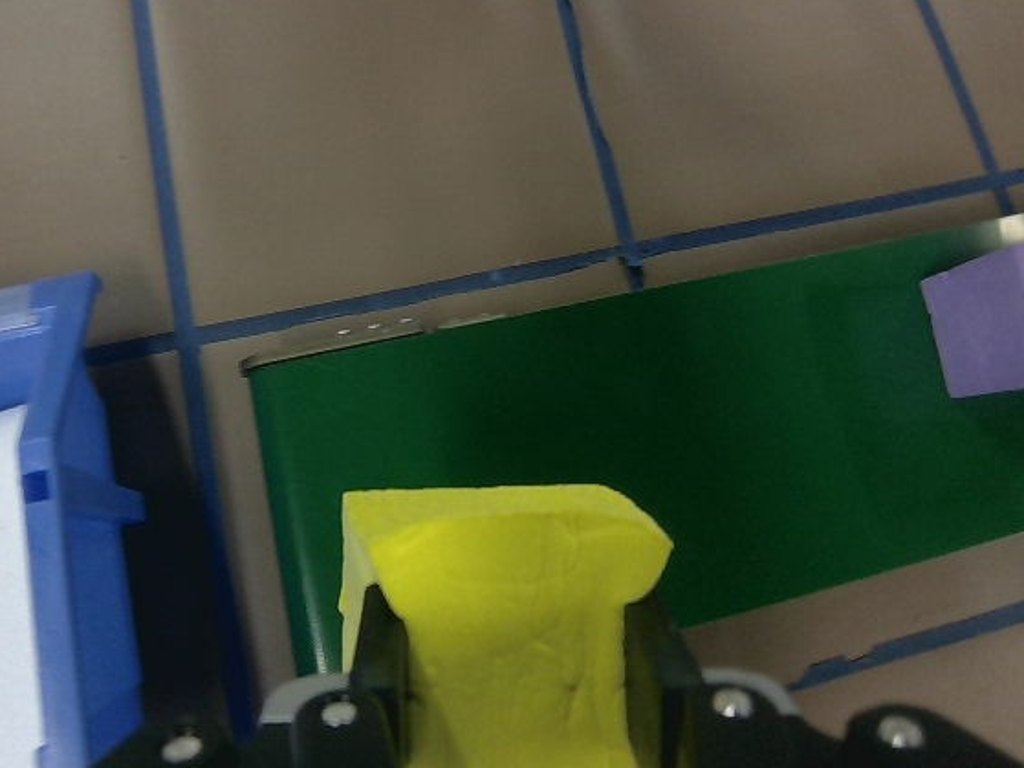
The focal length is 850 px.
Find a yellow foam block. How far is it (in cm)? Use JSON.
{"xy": [508, 583], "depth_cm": 14.4}
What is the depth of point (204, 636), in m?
0.401
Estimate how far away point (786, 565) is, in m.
0.371
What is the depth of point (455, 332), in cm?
38.0
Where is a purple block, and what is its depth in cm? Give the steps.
Position in the image: (973, 299)
Endpoints: (972, 260), (989, 393)
Size in the image = sqrt((989 - 972)^2 + (393 - 260)^2) = 134 px
Real size ≈ 6.1 cm
Distance = focal length * real size / size in the image = 850 * 6.1 / 134 = 38.7 cm
